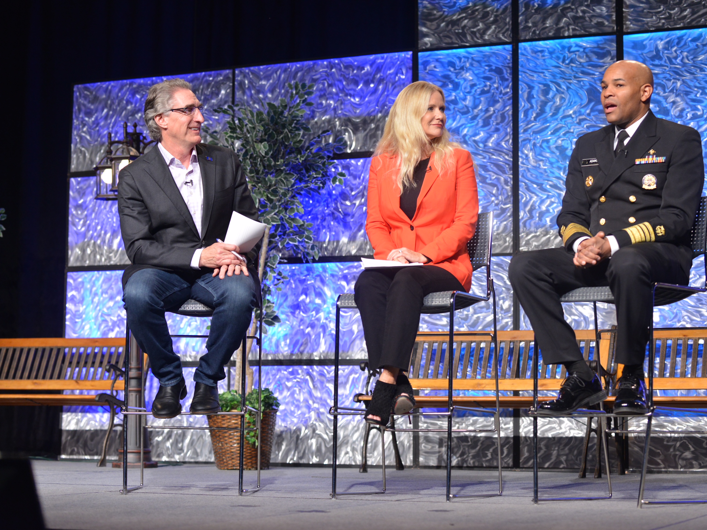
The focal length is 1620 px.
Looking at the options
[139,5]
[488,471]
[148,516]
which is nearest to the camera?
[148,516]

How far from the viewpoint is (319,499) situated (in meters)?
5.89

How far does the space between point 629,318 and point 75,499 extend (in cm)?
210

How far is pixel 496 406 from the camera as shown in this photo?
761cm

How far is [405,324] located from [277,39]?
6068mm

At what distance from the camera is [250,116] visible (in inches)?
405

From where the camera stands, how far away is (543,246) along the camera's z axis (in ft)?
32.7

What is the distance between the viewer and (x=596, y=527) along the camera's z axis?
422cm

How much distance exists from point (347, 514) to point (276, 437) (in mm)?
5919

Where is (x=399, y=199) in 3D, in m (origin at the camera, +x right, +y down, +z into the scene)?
(0.19, -0.27, 6.75)

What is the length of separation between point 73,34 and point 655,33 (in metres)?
4.70

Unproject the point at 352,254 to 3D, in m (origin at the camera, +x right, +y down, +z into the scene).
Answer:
(0.00, -0.07, 10.76)

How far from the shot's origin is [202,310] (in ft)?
21.5

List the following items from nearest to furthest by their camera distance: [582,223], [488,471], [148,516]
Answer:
[148,516] → [582,223] → [488,471]

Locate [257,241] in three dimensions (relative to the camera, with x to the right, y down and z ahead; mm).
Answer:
(-390, -94, 6559)

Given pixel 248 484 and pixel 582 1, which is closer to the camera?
pixel 248 484

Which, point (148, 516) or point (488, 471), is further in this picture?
point (488, 471)

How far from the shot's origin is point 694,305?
9549 millimetres

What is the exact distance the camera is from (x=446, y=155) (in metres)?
6.77

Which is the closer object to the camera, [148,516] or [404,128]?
[148,516]

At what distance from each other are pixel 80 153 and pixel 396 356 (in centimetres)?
682

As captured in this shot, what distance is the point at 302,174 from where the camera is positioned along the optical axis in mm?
10324

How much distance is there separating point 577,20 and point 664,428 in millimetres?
2700
